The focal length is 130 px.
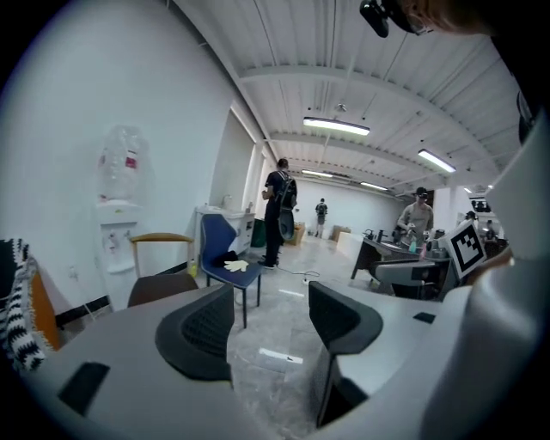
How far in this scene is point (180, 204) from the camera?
1225 mm

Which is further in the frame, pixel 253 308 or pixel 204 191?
pixel 204 191

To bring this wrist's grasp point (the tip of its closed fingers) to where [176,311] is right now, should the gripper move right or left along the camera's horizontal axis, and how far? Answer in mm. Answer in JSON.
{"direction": "left", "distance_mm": 58}

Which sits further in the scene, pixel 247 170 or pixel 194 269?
pixel 247 170

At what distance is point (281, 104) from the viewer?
1908 mm

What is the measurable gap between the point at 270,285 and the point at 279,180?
4.551 ft

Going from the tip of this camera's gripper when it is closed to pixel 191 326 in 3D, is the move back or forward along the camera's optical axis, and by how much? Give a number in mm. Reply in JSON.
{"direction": "back", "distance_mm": 59}

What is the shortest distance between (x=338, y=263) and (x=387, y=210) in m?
3.762

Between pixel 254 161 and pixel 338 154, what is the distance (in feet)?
8.093

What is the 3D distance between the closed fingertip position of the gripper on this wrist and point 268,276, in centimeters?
175.2

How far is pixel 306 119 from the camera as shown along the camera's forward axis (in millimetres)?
1820

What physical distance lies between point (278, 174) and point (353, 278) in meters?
2.097

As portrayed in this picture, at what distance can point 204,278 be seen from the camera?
1338 millimetres

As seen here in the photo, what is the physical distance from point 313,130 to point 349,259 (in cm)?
325.9

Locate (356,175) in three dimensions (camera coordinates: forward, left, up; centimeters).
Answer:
(404.6, -308.9, 163.2)

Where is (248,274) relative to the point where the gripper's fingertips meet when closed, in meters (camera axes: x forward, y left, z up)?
(0.824, 0.174, -0.356)

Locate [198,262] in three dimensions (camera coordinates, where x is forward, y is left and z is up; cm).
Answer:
(156.9, 96.2, -56.2)

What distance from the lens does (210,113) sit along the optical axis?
1241mm

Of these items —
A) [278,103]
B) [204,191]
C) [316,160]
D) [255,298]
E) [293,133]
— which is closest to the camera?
[255,298]

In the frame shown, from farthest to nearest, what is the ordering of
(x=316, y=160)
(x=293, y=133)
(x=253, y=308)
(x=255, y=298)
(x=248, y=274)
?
(x=316, y=160) > (x=293, y=133) > (x=255, y=298) > (x=253, y=308) > (x=248, y=274)

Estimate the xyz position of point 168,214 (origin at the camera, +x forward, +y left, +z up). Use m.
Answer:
(1.082, 1.010, 0.063)

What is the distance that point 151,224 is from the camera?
0.921 meters

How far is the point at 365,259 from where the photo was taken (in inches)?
70.32

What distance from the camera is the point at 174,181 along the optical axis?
108.8cm

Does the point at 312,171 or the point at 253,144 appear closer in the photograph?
the point at 253,144

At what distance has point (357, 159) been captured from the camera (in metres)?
3.294

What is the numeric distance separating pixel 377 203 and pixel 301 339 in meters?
5.449
